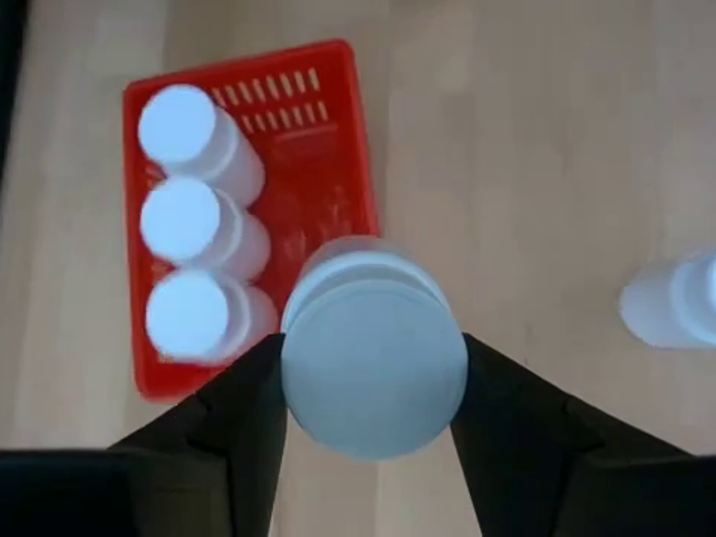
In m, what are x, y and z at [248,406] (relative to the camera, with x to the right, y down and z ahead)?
(-0.016, 0.020, 0.070)

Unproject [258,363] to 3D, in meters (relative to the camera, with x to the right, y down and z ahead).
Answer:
(-0.018, 0.017, 0.084)

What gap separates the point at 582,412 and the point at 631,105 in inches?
9.42

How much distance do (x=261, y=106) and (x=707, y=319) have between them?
0.22 m

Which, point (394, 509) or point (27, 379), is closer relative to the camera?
point (394, 509)

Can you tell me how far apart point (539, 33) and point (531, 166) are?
2.98 inches

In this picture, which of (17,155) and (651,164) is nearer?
(651,164)

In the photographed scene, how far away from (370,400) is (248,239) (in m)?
0.14

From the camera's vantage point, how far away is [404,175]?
26.2 cm

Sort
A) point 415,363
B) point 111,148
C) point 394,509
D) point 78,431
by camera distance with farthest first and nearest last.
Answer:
1. point 111,148
2. point 78,431
3. point 394,509
4. point 415,363

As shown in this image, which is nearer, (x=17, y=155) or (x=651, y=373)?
(x=651, y=373)

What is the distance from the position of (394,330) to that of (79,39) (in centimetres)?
32.1

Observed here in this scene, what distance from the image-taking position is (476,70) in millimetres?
268

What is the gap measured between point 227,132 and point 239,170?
0.02m

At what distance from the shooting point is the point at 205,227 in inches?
7.56

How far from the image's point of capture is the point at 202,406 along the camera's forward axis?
0.225 feet

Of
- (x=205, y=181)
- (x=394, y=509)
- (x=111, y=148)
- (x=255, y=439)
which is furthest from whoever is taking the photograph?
(x=111, y=148)

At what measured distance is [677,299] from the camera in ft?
0.68

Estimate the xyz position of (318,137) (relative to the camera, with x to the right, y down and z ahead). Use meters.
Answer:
(-0.022, -0.072, 0.267)

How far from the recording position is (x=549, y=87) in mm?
263

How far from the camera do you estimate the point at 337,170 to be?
0.866 feet

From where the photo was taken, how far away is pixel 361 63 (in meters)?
0.28

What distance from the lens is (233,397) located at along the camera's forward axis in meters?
0.07
